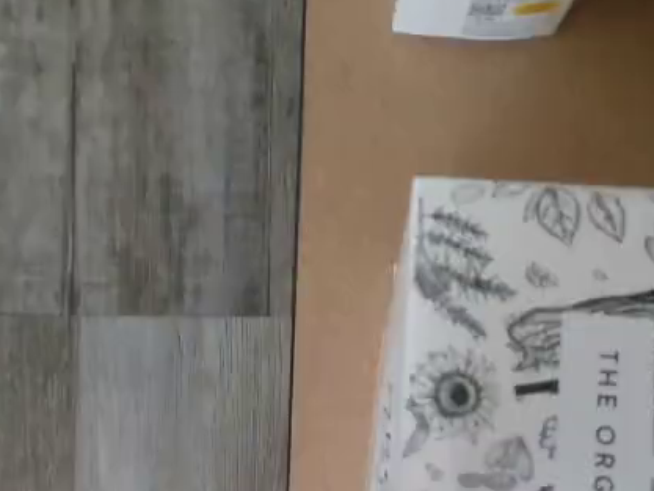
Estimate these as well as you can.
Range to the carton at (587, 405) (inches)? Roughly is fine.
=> 6 in.
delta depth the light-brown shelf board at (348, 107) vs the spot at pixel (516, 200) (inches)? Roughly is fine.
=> 7 in.
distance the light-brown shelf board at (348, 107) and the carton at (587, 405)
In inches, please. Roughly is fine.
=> 8 in.
